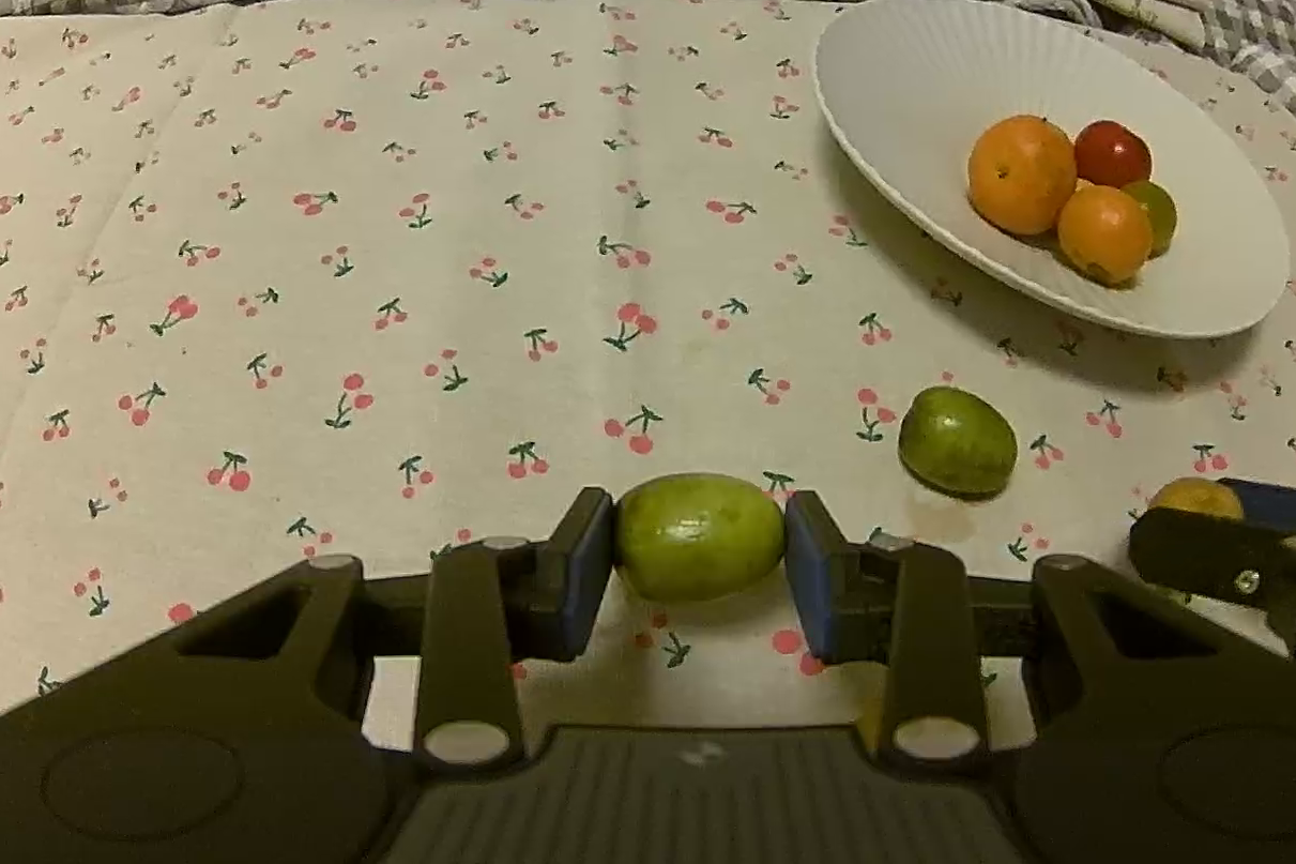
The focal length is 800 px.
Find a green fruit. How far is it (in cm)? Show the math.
Pixel: (689, 535)
Edge pixels: (699, 473), (699, 600)
Span in the image = 600 − 473 = 127 px
Physical span ≈ 2.3 cm
Depth = focal length × physical span ÷ span in the image = 800 × 2.3 ÷ 127 = 14.5 cm
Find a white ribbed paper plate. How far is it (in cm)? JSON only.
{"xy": [910, 76], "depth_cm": 32.4}
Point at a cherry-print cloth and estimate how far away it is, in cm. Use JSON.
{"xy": [214, 299], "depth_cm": 22.7}
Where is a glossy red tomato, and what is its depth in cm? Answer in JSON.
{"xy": [1106, 153], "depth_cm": 29.3}
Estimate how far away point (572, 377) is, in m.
0.226
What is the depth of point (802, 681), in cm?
17.4
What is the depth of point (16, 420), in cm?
18.1
